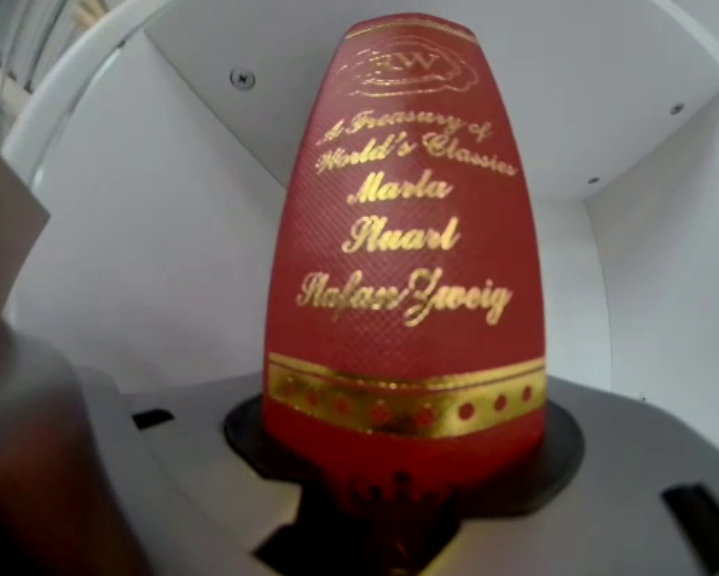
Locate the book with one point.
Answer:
[406,281]

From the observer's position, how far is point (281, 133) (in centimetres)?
11.9

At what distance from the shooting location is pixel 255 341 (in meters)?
0.155

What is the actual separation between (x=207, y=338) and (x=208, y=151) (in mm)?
108

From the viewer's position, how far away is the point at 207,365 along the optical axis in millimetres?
112

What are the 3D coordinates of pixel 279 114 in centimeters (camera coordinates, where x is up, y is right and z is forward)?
(10.0, -5.2, 10.3)

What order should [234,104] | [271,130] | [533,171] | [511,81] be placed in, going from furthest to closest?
[533,171] → [271,130] → [234,104] → [511,81]

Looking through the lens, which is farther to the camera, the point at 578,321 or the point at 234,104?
the point at 578,321

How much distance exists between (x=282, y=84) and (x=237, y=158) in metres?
0.066

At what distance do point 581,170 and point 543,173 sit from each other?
0.145 feet

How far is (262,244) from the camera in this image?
0.546 feet

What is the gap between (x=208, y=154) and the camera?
0.105m

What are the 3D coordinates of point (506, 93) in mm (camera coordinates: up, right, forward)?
(108, 78, 72)

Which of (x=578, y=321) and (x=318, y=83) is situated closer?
(x=318, y=83)

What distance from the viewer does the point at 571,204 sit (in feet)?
0.563

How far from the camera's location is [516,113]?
3.30 inches

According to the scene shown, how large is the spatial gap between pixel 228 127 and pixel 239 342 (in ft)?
0.461

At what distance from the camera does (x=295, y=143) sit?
12.8 cm
